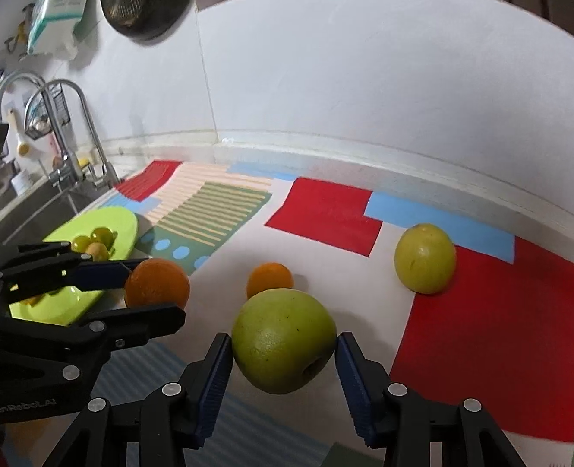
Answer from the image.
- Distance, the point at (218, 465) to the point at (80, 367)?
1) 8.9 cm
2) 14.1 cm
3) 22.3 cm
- 1)
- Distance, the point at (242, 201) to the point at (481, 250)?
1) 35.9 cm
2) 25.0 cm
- 2)
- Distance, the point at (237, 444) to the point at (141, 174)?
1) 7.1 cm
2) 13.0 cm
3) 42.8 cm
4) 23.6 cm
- 3)
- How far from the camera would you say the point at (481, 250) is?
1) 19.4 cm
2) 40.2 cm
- 1)
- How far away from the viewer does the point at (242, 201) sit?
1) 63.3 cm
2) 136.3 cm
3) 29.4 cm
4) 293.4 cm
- 3)
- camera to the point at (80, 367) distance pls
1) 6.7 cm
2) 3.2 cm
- 1)
